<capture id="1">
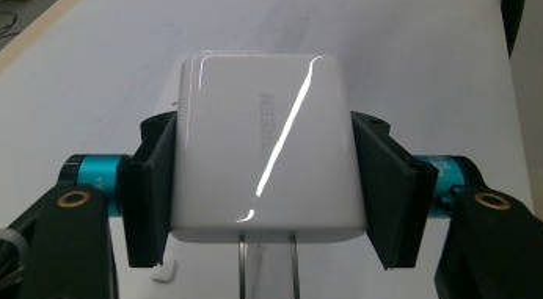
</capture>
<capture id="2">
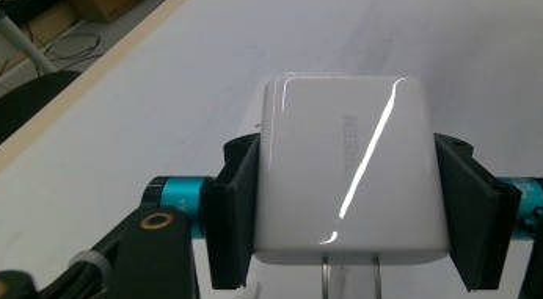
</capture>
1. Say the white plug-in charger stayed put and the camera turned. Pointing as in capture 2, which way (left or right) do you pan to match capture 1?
right
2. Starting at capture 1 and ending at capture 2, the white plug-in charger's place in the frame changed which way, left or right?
right
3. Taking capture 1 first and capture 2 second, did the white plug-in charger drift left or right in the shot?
right
